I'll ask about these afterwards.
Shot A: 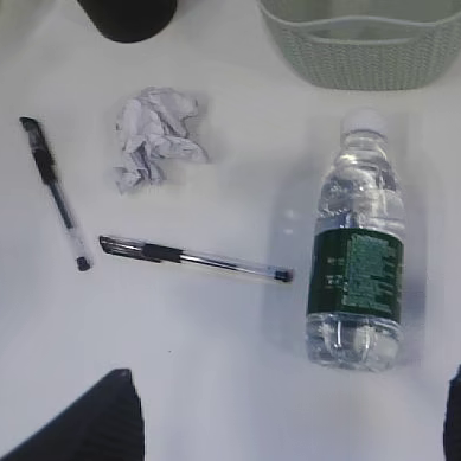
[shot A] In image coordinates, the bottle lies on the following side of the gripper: right.
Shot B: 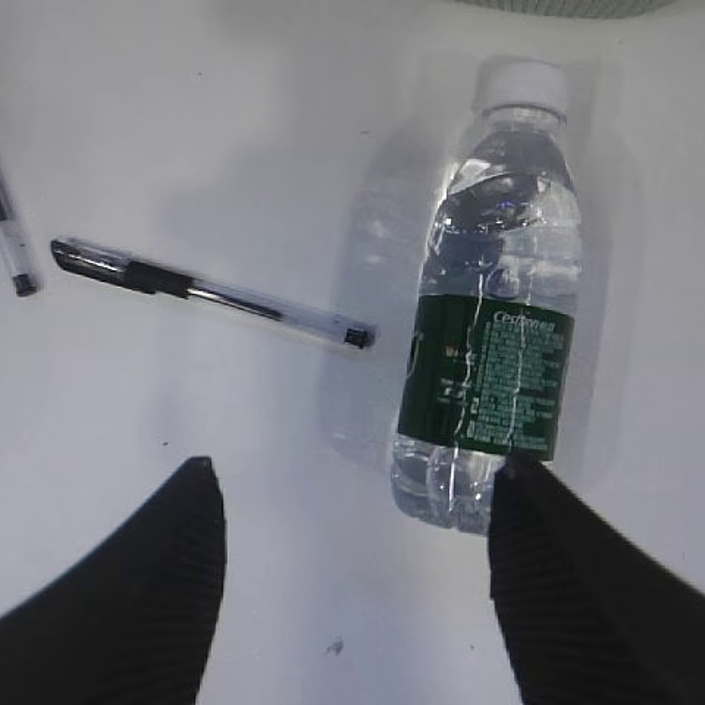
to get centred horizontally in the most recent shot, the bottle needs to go left.
